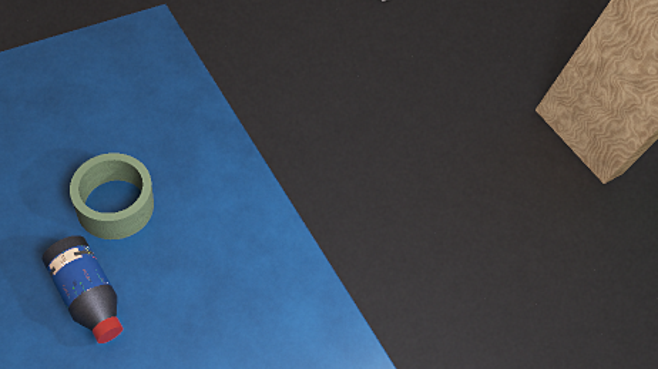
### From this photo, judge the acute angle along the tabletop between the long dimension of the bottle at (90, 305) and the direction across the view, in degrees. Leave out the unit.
53

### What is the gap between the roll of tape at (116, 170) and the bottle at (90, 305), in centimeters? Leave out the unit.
1.9

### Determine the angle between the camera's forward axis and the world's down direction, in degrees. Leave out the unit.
34

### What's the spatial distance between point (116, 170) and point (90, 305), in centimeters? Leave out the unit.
19.2

